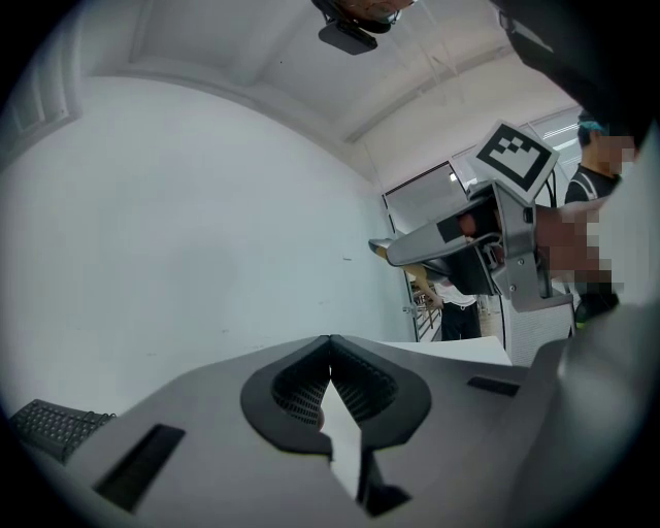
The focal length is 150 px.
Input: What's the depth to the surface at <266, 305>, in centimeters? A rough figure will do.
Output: 63 cm
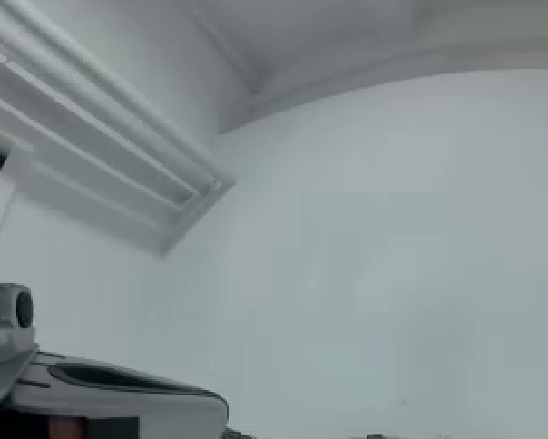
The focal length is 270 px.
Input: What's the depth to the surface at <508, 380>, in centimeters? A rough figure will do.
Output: 45 cm
